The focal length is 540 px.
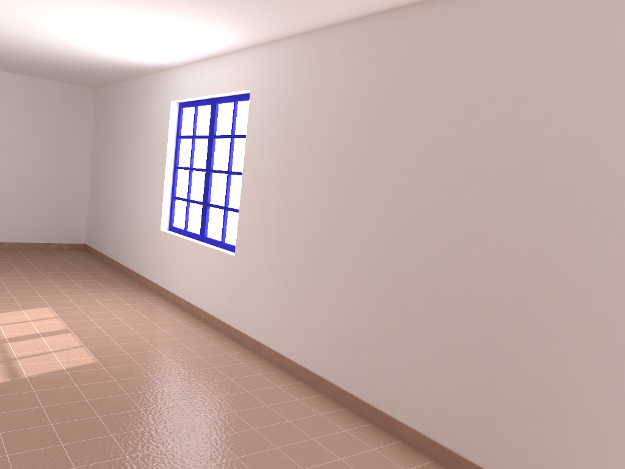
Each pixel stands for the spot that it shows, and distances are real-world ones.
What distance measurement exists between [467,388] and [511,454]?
0.36 m

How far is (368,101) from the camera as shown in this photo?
11.2ft

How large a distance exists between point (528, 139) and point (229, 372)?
2545 millimetres

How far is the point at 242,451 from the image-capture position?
110 inches

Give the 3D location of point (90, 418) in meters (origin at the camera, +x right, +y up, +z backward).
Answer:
(-1.21, -1.01, -2.96)

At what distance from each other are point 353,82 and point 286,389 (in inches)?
82.8

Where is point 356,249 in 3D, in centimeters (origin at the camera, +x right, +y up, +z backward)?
(28, -10, -348)

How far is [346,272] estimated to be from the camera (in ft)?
11.6

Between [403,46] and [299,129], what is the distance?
1076 millimetres

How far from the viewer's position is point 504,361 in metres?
2.61

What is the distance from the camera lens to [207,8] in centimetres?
366

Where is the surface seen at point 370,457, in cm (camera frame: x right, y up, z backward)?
(31, -118, -286)

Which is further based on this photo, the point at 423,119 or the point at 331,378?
the point at 331,378

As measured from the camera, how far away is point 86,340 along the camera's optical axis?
4242 millimetres

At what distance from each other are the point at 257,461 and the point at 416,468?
821 mm

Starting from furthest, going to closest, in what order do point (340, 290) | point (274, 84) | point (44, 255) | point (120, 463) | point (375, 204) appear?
point (44, 255), point (274, 84), point (340, 290), point (375, 204), point (120, 463)

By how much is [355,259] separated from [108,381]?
1.77m

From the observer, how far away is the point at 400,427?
3.12 metres

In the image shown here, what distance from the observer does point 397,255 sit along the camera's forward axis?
3.19 meters

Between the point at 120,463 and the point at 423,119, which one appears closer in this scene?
the point at 120,463

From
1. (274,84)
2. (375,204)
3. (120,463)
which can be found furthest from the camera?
(274,84)

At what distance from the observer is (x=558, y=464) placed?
238cm

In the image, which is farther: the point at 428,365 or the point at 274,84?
the point at 274,84
